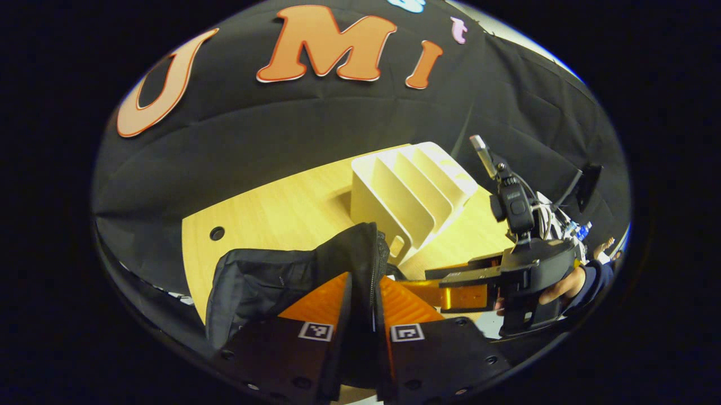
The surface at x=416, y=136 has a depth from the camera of 868 millimeters.
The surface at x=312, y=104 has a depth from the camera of 438 millimeters.
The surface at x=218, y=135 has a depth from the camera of 332 millimeters.
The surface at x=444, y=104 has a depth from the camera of 742 millimeters.
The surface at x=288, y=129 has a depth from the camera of 467 millimeters.
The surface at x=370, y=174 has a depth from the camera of 468 millimeters.
